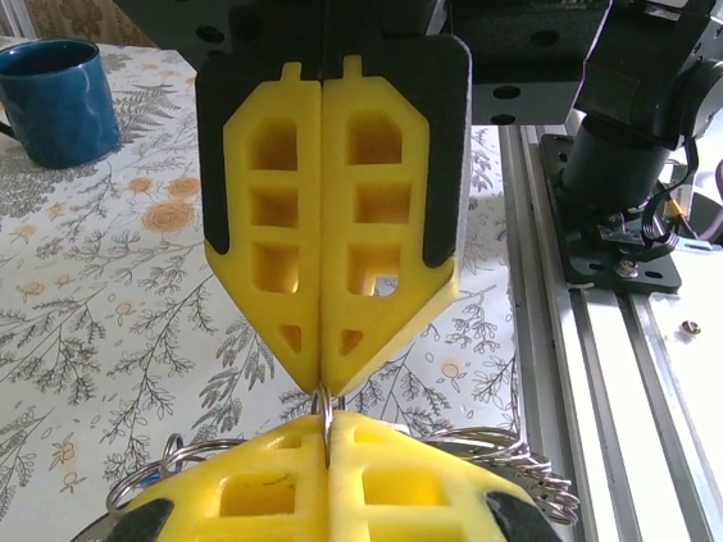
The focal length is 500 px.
Aligning the TCP with the dark blue mug requires a shift to the left.
For the arm to point straight at the dark blue mug, its up/down shift in the gripper's own frame is 0.8 inches up.
In the pointing direction, the distance still to close between the jaws and the dark blue mug is 13.2 inches.
